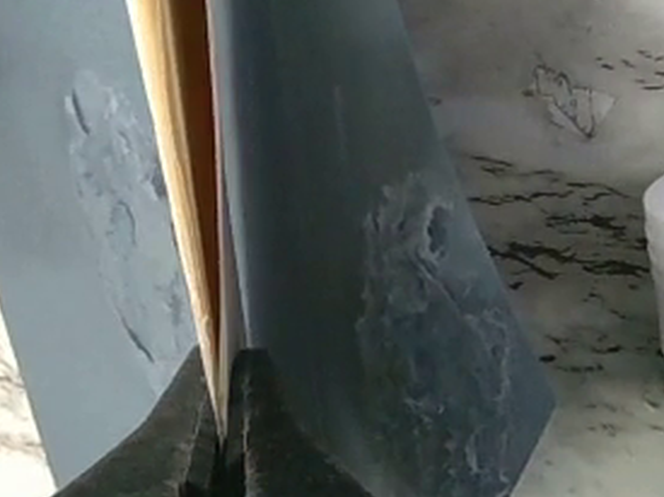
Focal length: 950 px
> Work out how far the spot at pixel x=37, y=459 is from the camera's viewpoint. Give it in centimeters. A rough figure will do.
28
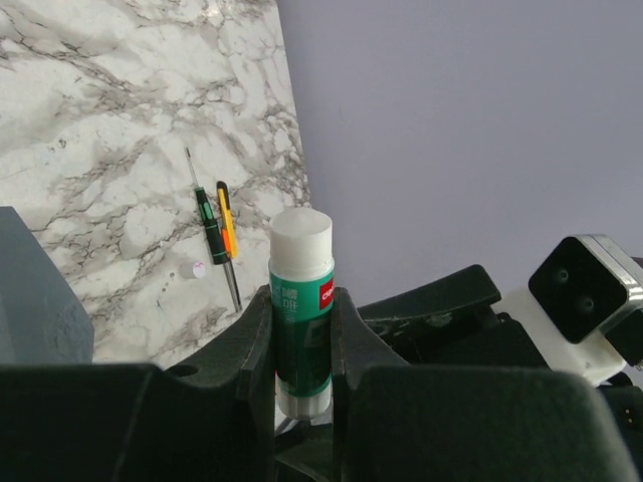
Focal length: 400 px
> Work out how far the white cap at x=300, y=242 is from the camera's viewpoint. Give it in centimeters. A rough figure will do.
11
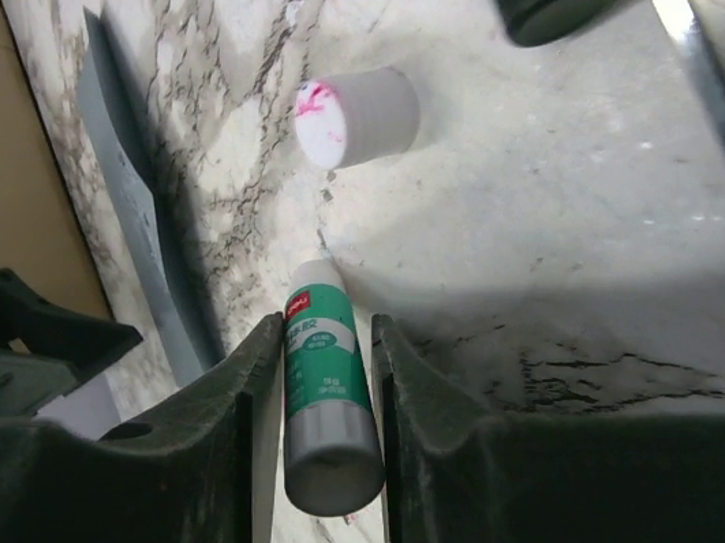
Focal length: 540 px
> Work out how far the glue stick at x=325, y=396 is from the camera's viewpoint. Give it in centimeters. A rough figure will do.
11
